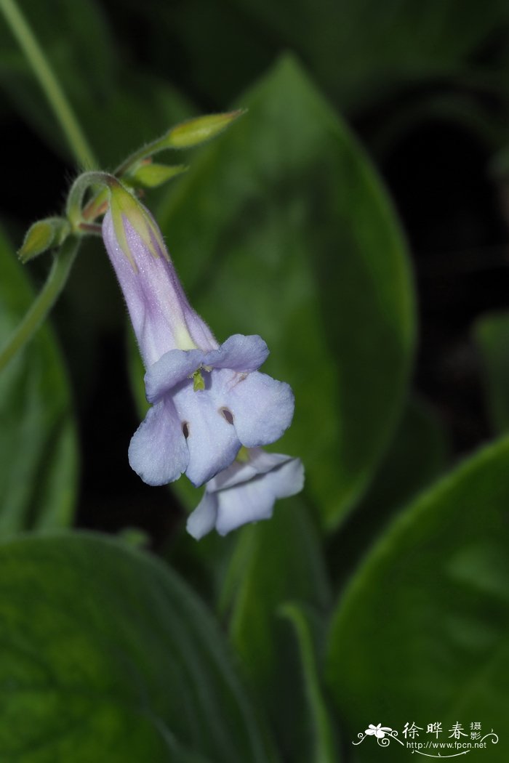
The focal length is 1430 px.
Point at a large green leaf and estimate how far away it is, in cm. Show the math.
Location: (304, 276)
Edges: (254, 89), (365, 486)
Size in the image = √((365 − 254)² + (486 − 89)²) = 412 px
Real size ≈ 6.3 cm
Depth = focal length × real size ÷ size in the image = 1430 × 6.3 ÷ 412 = 21.9 cm
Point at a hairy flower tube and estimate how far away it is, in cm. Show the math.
Location: (187, 363)
Edges: (113, 189), (228, 466)
Size in the image = √((228 − 113)² + (466 − 189)²) = 300 px
Real size ≈ 3.2 cm
Depth = focal length × real size ÷ size in the image = 1430 × 3.2 ÷ 300 = 15.3 cm
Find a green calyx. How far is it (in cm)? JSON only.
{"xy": [136, 221], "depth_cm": 15.4}
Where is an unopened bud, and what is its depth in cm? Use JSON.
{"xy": [200, 128], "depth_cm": 16.4}
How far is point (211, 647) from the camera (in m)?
0.188
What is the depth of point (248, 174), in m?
0.217
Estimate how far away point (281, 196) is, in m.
0.220
